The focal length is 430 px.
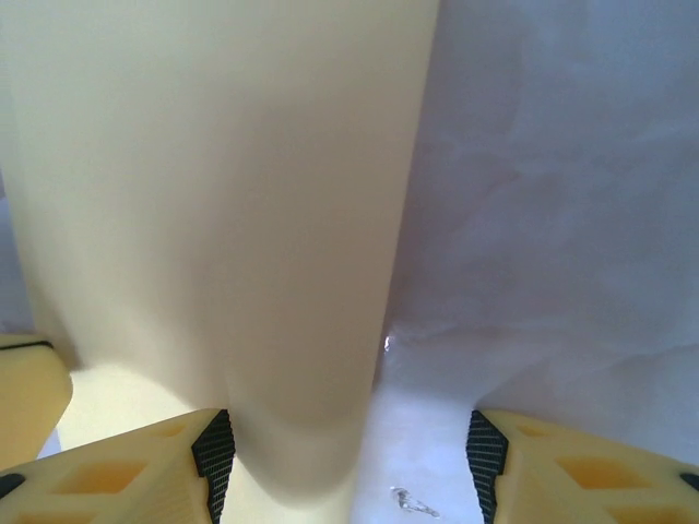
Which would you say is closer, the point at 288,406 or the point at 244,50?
the point at 244,50

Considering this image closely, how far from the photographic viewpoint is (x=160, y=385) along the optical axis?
0.109 m

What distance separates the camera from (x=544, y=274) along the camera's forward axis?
0.254 ft

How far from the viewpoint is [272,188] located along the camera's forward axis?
83mm

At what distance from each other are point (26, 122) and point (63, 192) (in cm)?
1.6

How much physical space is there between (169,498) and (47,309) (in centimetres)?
7.0

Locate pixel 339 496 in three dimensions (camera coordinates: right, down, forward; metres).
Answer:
(-0.003, 0.058, 0.108)

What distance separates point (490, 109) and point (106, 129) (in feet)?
0.244

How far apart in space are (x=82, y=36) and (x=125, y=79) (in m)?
0.011

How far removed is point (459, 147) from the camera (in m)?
0.073

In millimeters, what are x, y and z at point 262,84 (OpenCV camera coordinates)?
(-16, -33, 77)

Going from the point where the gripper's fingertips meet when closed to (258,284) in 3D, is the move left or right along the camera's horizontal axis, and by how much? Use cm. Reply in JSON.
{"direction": "left", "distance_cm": 2.0}

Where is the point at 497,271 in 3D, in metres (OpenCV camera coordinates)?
(0.027, 0.001, 0.079)

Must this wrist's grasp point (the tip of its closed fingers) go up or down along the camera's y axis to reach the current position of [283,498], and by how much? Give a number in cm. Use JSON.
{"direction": "down", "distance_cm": 2.6}

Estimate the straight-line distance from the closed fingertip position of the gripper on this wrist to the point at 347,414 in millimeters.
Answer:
5

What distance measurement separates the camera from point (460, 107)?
71mm

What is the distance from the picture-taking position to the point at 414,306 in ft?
0.280

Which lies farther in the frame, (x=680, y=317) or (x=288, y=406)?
(x=288, y=406)

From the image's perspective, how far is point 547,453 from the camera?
0.227 feet

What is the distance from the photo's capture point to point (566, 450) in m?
0.070

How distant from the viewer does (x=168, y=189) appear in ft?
0.289

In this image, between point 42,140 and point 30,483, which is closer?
point 30,483

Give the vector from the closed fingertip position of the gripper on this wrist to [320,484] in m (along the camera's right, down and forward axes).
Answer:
(-0.008, 0.020, 0.015)

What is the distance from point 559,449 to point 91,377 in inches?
4.40

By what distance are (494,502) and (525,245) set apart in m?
0.049
